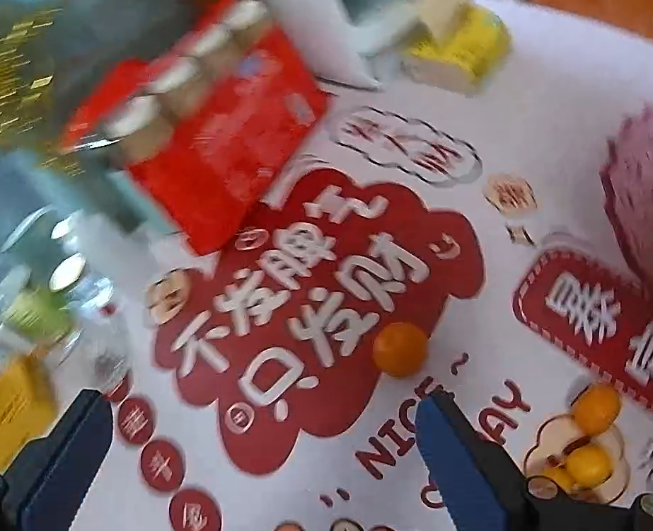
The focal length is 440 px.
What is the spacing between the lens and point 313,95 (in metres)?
0.564

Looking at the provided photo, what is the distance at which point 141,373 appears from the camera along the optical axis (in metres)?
0.455

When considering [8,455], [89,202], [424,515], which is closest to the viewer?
[424,515]

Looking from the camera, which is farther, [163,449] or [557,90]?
[557,90]

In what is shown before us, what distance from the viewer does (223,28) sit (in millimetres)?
450

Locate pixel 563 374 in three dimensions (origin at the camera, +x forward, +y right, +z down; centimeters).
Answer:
(31.3, 19.8, 8.6)

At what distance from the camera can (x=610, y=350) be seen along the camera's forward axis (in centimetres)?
30.7

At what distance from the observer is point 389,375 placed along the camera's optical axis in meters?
0.365

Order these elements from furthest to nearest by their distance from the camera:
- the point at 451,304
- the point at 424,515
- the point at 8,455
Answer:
the point at 8,455, the point at 451,304, the point at 424,515

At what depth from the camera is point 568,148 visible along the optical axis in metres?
0.428

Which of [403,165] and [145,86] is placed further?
[403,165]

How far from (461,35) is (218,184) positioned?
0.377m

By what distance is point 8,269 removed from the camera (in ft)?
1.447

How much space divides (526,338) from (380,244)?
0.176 m

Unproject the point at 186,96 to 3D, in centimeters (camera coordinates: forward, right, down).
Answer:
(42.7, -14.5, -18.4)

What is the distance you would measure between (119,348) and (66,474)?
44.8 centimetres

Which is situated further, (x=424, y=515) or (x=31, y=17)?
(x=31, y=17)

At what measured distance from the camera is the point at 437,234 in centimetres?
42.8

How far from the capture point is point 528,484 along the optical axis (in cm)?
7.6

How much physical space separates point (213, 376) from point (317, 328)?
11.8 centimetres

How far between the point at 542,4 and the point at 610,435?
2085 mm

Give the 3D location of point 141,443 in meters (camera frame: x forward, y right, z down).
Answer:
(0.403, -0.191, 0.190)

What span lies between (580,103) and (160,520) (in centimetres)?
66.6
